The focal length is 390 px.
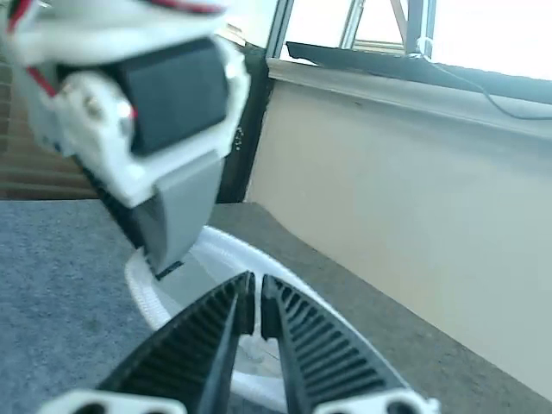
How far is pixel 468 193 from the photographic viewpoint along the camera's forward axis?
43.9cm

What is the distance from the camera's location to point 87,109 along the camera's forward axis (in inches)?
3.75

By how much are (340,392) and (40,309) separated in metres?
0.33

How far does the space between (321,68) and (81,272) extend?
15.00 inches

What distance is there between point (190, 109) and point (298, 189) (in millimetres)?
532

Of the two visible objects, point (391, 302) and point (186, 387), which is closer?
point (186, 387)

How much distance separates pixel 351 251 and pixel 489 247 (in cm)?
18.6

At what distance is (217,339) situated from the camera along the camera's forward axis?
9.6cm

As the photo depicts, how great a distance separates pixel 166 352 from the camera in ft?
0.29

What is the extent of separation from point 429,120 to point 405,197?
3.88 inches

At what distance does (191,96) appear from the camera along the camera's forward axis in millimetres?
106

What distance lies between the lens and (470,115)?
1.289 ft

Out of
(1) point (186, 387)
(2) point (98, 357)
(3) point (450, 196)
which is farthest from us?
(3) point (450, 196)

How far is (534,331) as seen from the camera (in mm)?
394

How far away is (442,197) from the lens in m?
0.46

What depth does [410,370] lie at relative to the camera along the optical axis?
0.38m

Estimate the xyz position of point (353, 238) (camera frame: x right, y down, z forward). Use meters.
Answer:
(0.096, 0.045, 0.558)

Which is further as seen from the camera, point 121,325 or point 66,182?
point 66,182

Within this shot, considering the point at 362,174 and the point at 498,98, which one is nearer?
the point at 498,98

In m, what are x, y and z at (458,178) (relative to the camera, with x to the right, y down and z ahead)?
(0.197, -0.034, 0.447)

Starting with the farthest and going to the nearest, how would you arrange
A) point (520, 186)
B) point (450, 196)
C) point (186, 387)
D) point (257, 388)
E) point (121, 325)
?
1. point (450, 196)
2. point (520, 186)
3. point (121, 325)
4. point (257, 388)
5. point (186, 387)

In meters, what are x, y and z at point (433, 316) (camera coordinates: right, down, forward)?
(0.178, 0.132, 0.471)

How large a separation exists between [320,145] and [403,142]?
0.14 metres
